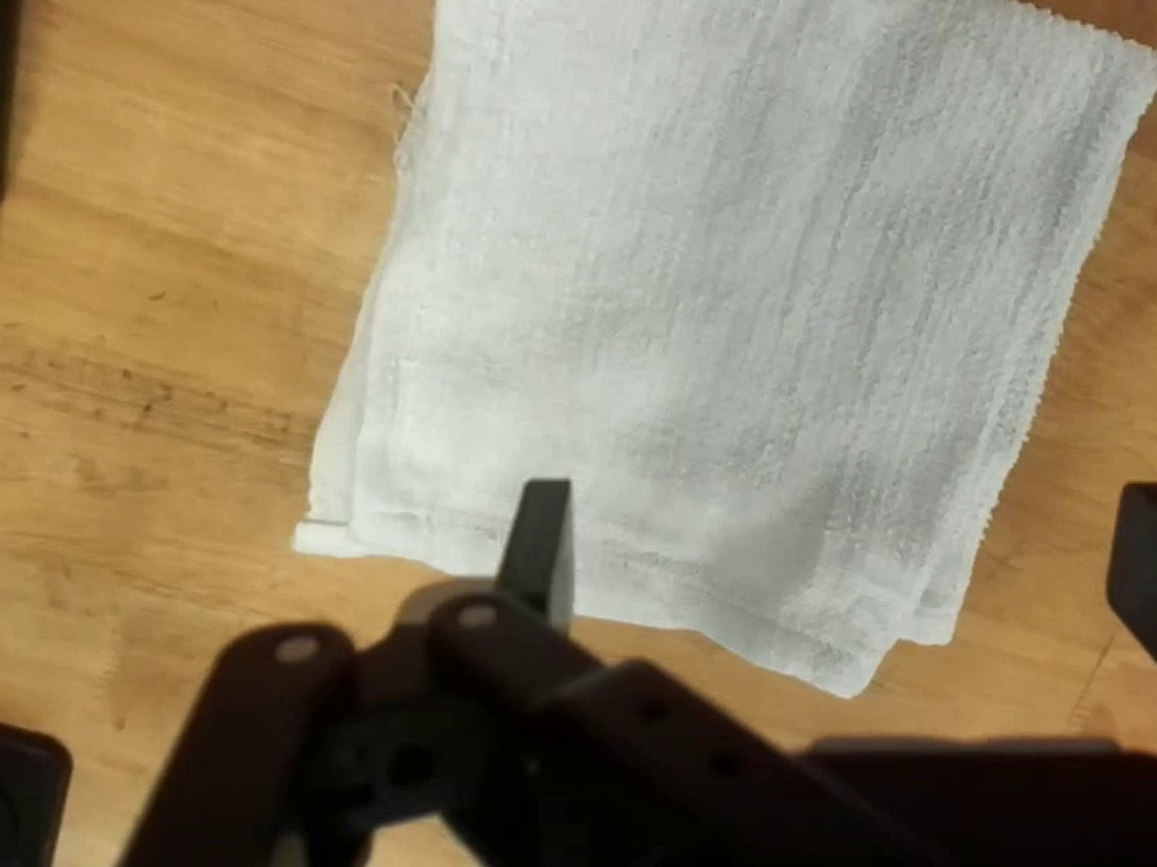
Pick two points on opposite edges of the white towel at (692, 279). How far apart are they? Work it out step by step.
Real size ≈ 19.8 cm
Opposite edges: (397, 201), (1044, 373)
Size in pixels = √((1044 - 397)² + (373 - 201)²) = 669 px
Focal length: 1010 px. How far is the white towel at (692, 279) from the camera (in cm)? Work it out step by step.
Depth = focal length × real size / size in pixels = 1010 × 19.8 / 669 = 29.9 cm
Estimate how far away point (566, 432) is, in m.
0.301
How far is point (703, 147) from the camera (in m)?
0.285
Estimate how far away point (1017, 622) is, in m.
0.340
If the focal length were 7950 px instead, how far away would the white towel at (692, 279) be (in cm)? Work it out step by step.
Depth = focal length × real size / size in pixels = 7950 × 19.8 / 669 = 235.3 cm
